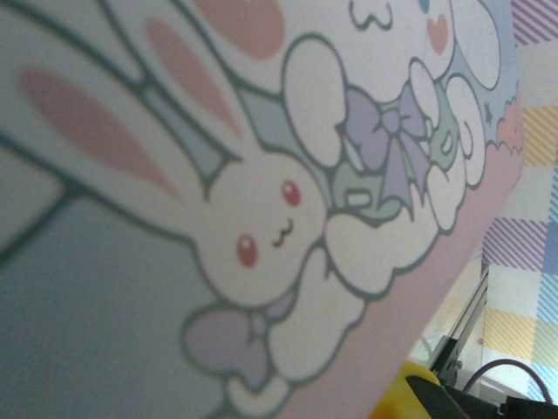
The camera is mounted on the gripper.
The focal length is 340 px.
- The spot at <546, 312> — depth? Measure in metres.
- 0.564 metres.
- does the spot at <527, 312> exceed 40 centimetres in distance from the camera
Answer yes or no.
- Yes.
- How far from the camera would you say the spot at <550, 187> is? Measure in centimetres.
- 51.4 centimetres.
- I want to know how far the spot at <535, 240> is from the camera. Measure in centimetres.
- 54.5 centimetres.
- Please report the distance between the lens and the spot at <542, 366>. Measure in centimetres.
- 59.0 centimetres.
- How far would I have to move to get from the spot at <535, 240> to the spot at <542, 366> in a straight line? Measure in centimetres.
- 23.2 centimetres.
